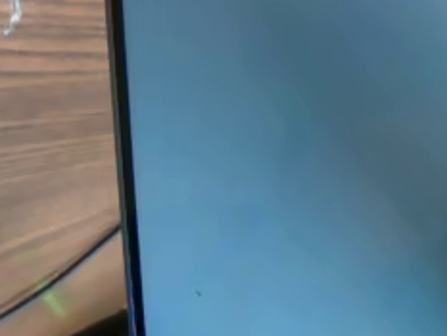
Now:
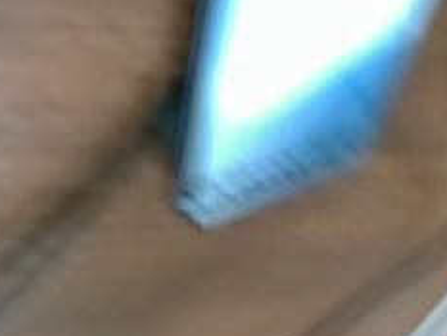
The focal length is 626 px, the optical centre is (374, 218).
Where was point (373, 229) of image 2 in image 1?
hidden
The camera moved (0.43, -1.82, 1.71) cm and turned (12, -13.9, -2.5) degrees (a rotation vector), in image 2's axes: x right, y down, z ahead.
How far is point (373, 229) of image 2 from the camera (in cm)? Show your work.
Same point in image 1: hidden, so can't triangulate
Estimated depth ≈ 30.3 cm
